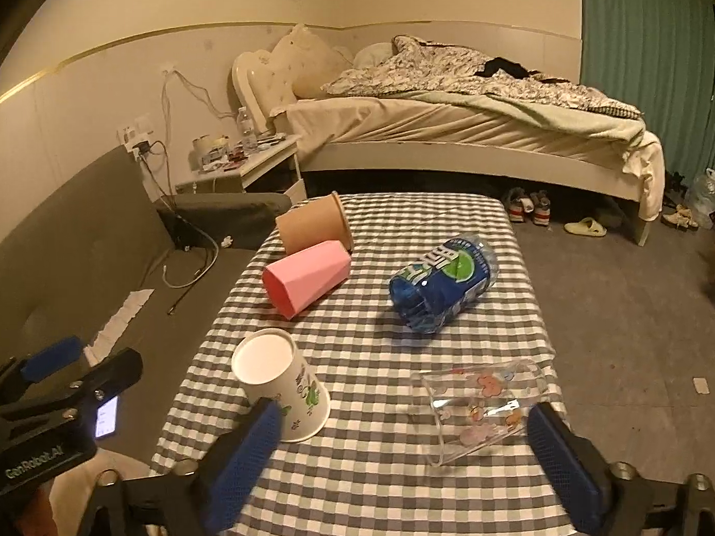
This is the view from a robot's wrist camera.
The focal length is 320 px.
**Question:** If a horizontal line sweeps up the photo from its bottom edge, which would it touch first, the pink cup at column 298, row 280 or the white paper cup at column 269, row 366?
**Answer:** the white paper cup

**Question:** A laser rangefinder at the camera fires one pulse that strikes both the white paper cup at column 269, row 366 and the brown paper cup at column 318, row 222. Does the reflection off the white paper cup at column 269, row 366 come back earlier?
**Answer:** yes

**Question:** In a re-render with exponential distance fog, which would show stronger contrast, the white paper cup at column 269, row 366 or the pink cup at column 298, row 280?
**Answer:** the white paper cup

